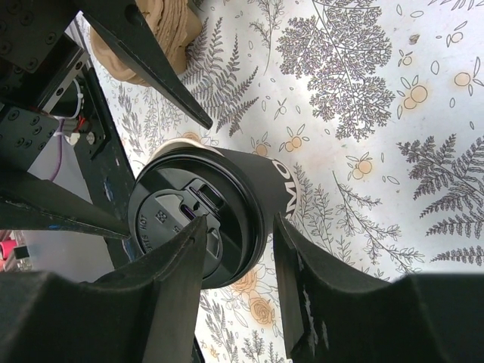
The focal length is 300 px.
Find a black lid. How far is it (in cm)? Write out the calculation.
Position in the image: (187, 183)
Edge pixels: (138, 176), (261, 252)
Span in pixels = sqrt((261 - 138)^2 + (252 - 176)^2) = 145 px
True span: about 8.5 cm
Distance = focal length * true span / span in pixels = 300 * 8.5 / 145 = 17.6 cm
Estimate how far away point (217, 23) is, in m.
0.300
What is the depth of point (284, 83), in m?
0.260
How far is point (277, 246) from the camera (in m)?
0.131
